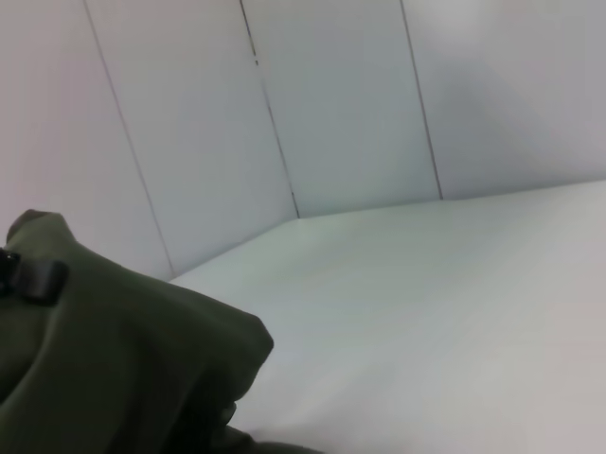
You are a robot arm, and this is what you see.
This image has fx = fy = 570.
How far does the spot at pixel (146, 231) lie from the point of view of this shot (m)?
1.049 m or so.
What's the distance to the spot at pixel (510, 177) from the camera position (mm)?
I'd say 1009 mm.
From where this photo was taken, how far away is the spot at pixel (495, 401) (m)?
That's 0.406 m.
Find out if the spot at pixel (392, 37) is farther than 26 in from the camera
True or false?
True
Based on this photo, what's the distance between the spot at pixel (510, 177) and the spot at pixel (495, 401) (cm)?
About 67.7 cm apart.
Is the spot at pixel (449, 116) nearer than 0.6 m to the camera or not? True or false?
False
